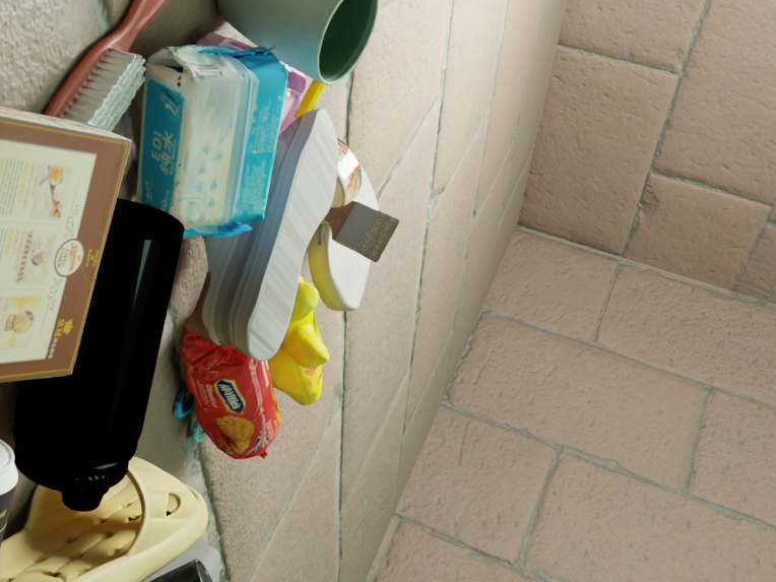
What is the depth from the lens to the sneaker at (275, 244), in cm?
79.3
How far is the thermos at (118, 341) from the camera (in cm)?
61.2
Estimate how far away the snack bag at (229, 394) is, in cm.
88.3
